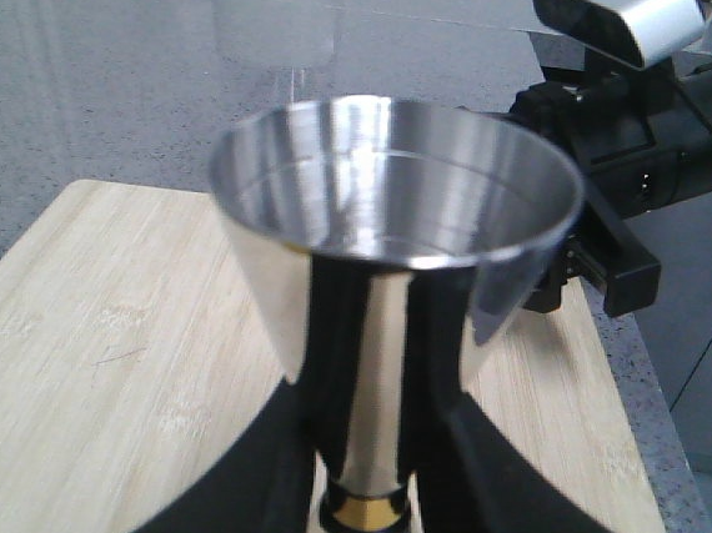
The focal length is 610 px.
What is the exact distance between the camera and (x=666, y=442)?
0.861 feet

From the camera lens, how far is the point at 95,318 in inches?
10.56

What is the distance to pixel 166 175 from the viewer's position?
39.6 centimetres

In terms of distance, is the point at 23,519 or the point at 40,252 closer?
the point at 23,519

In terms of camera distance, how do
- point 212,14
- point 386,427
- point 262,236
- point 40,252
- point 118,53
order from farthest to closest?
point 212,14 > point 118,53 > point 40,252 > point 386,427 > point 262,236

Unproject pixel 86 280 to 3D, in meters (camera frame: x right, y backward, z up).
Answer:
(-0.122, -0.286, -0.006)

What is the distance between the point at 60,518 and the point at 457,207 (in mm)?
173

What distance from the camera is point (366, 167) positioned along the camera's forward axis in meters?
0.101

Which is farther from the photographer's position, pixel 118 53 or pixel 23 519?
pixel 118 53

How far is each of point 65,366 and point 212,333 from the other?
5.6cm

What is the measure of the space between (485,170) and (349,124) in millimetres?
23

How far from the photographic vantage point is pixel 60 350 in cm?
25.3

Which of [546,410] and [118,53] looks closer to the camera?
[546,410]

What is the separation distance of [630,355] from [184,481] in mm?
213

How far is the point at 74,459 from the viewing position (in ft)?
0.710

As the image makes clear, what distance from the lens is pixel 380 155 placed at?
0.329ft

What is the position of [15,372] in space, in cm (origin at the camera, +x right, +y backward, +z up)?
(-13.0, -24.3, -4.0)

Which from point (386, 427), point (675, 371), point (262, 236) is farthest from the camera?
point (675, 371)

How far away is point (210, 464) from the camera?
21.9cm

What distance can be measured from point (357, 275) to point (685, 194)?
26.2 cm

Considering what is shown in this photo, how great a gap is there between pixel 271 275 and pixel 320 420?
3.0 centimetres

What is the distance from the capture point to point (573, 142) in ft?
0.828

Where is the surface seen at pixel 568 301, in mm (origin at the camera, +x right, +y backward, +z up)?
(104, -301, -17)
